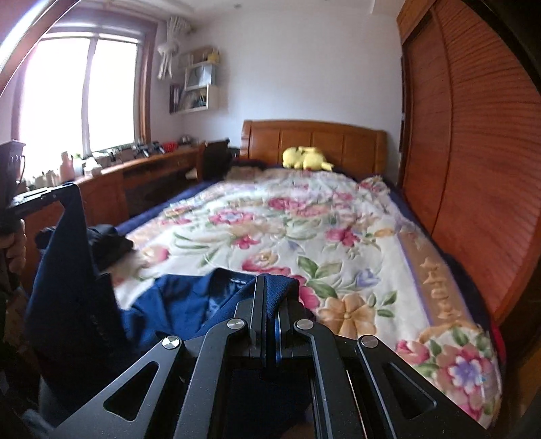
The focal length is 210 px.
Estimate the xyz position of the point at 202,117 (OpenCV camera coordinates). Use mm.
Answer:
(-738, -1281, 2035)

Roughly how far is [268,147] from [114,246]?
5.482ft

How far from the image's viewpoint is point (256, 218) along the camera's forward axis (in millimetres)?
981

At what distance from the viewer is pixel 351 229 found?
0.867 m

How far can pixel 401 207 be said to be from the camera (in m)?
1.167

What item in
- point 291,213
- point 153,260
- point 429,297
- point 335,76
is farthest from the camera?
point 335,76

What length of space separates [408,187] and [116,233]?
1.638 metres

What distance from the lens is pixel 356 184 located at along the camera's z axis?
5.102ft

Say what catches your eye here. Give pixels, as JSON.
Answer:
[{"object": "floral blanket", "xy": [304, 230]}]

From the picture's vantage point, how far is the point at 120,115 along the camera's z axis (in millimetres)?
1383

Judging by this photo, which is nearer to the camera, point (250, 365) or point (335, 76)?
point (250, 365)

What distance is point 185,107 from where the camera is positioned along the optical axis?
185.5 centimetres

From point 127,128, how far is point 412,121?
7.898 ft

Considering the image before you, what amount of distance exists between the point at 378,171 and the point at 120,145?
2431mm

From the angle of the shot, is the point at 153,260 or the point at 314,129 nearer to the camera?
the point at 153,260

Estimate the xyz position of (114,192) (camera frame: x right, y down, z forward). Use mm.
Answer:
(-1036, -260, 1129)

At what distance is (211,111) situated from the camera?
77.79 inches

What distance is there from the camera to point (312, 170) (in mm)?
1743
